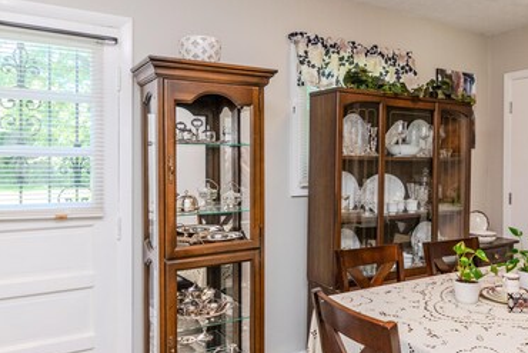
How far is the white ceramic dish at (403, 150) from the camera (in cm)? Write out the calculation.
Opposite edges: (388, 149), (419, 149)
Real size: about 20.8 cm
Size in the image = 419 - 388 = 31 px
Focal length: about 490 px
Depth = focal length * real size / size in the image = 490 * 20.8 / 31 = 328.8 cm
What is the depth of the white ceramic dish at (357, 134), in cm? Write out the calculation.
Opposite edges: (355, 112), (355, 155)
Real size: about 26.4 cm
Size in the image = 155 - 112 = 43 px
Depth = focal length * real size / size in the image = 490 * 26.4 / 43 = 300.8 cm
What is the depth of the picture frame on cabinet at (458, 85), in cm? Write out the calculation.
Opposite edges: (435, 78), (476, 86)
Real size: about 33.7 cm
Size in the image = sqrt((476 - 435)^2 + (86 - 78)^2) = 42 px
Depth = focal length * real size / size in the image = 490 * 33.7 / 42 = 393.2 cm
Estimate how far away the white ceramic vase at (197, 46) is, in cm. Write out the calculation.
Opposite edges: (178, 46), (221, 49)
Real size: about 21.3 cm
Size in the image = sqrt((221 - 178)^2 + (49 - 46)^2) = 43 px
Depth = focal length * real size / size in the image = 490 * 21.3 / 43 = 242.7 cm
